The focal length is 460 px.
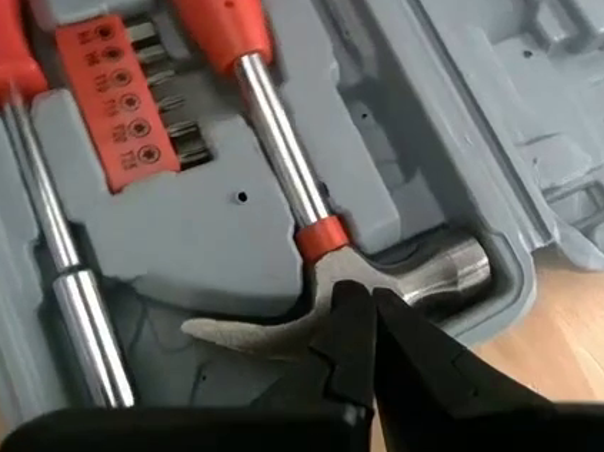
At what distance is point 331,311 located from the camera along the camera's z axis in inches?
3.75

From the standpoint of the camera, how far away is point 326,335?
7.9 cm

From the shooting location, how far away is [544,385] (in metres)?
0.111

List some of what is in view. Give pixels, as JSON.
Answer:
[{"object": "red bit holder", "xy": [117, 97]}, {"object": "screwdriver", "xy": [32, 191]}, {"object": "hammer", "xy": [303, 191]}]

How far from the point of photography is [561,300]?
11.8 cm

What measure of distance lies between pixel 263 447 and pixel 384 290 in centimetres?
7.2

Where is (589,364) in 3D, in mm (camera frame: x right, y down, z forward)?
(74, 36, 114)

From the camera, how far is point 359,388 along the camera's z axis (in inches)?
2.40

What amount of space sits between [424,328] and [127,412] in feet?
0.190

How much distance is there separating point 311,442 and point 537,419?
1.8 centimetres

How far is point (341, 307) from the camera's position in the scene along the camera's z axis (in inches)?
3.67

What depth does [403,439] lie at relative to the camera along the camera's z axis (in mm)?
73

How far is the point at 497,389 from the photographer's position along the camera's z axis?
2.33 inches

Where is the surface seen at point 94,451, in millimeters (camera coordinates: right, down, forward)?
(-16, 17, 35)
